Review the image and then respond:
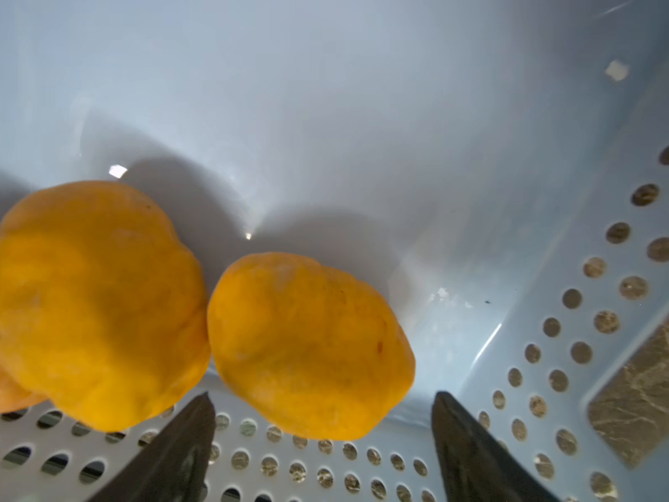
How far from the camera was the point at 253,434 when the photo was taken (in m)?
0.146

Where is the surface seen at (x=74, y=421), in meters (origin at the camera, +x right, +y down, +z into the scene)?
(-0.122, 0.074, 0.125)

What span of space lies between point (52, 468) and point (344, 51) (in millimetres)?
198

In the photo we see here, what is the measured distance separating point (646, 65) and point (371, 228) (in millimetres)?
118

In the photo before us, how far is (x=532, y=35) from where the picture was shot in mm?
107

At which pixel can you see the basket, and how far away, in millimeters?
(529, 208), 132 millimeters

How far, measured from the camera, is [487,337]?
158 mm

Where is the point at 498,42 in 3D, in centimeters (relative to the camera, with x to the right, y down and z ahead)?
(6.1, -7.3, 10.7)

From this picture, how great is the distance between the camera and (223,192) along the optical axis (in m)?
0.123

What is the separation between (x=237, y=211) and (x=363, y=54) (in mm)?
79

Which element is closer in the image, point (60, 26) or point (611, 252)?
point (60, 26)

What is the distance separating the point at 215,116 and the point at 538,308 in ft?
0.548

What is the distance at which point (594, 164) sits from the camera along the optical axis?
0.126 metres

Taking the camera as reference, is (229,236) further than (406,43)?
Yes

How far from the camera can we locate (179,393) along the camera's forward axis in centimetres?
10.6

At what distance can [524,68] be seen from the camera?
0.111 metres

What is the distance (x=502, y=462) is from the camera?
2.63 inches
